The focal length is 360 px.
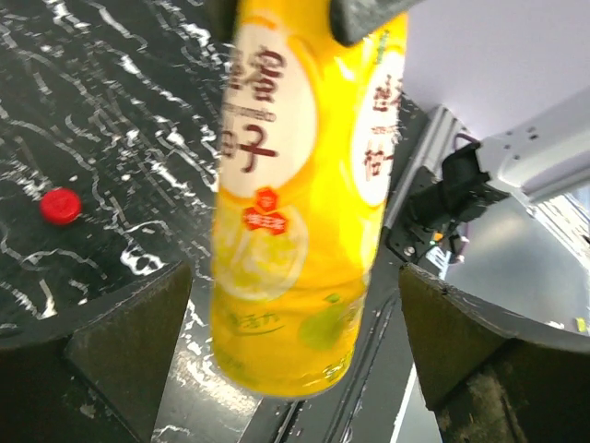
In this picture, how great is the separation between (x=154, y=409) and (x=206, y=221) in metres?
0.312

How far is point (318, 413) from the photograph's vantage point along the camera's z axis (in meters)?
0.391

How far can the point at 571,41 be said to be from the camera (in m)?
0.603

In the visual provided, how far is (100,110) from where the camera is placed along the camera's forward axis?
40.1cm

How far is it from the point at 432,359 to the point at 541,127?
15.51 inches

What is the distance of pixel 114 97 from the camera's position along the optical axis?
415 millimetres

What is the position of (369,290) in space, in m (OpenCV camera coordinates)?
(0.099, 0.089, 0.489)

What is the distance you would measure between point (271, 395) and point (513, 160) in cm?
40.8

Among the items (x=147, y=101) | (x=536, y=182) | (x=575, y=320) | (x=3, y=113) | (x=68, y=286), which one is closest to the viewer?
(x=68, y=286)

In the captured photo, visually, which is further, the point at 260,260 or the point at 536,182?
the point at 536,182

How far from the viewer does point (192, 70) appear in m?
0.484

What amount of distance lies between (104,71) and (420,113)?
1.895ft

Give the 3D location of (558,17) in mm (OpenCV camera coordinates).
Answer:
(432, -341, 587)

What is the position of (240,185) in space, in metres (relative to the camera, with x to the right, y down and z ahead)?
(-0.018, -0.013, 0.118)

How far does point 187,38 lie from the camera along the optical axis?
1.641ft

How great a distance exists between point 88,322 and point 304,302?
2.67 inches

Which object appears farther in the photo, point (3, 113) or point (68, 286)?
point (3, 113)

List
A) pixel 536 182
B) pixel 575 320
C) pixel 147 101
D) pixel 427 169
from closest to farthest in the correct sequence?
pixel 147 101
pixel 427 169
pixel 575 320
pixel 536 182

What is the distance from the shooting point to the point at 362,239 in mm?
128

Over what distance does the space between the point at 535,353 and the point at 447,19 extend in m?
0.749

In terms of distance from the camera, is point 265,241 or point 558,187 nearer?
point 265,241

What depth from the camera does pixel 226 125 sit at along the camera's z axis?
0.118 metres

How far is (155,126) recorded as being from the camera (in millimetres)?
426
